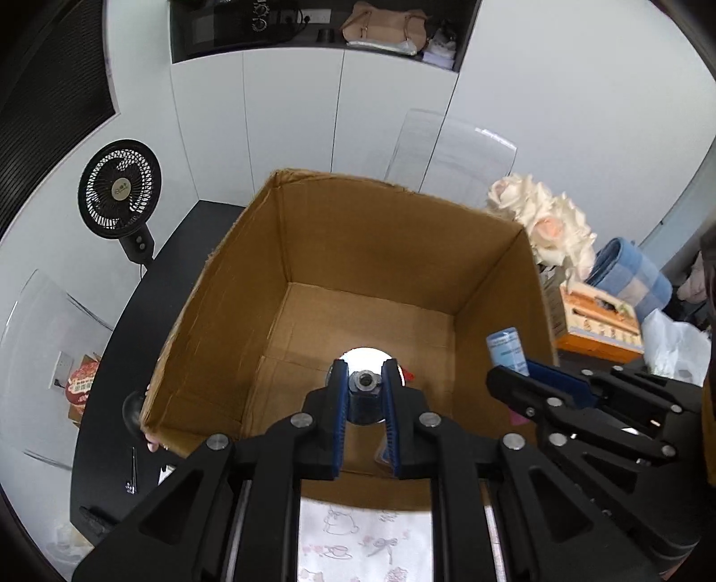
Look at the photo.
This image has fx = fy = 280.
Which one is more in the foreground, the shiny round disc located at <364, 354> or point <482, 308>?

The shiny round disc located at <364, 354>

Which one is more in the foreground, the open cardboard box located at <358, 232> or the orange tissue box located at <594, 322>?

The open cardboard box

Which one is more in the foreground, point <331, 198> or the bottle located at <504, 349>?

The bottle located at <504, 349>

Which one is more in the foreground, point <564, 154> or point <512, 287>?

Point <512, 287>

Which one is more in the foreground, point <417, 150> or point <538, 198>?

Point <538, 198>

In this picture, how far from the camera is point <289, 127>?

Approx. 99.8 cm

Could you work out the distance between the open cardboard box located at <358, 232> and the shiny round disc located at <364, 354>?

Approx. 21.9 cm

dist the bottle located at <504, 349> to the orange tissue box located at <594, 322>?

Approx. 48.0 cm

